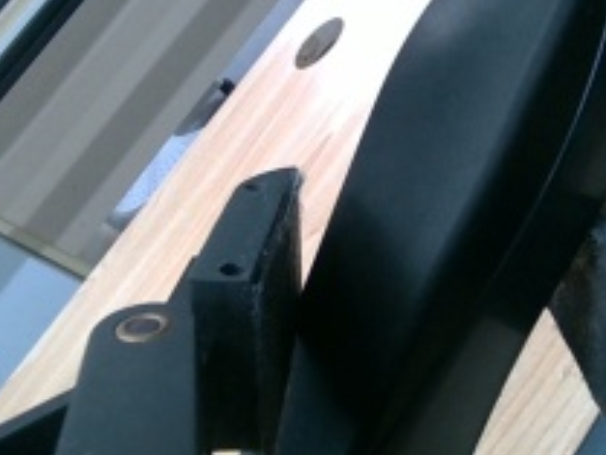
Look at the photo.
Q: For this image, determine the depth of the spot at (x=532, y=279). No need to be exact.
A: Approximately 8 centimeters.
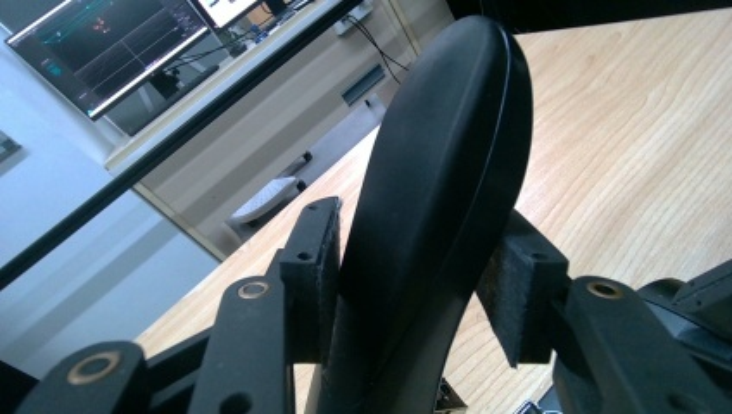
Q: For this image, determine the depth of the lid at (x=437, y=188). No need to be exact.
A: Approximately 7 centimeters.
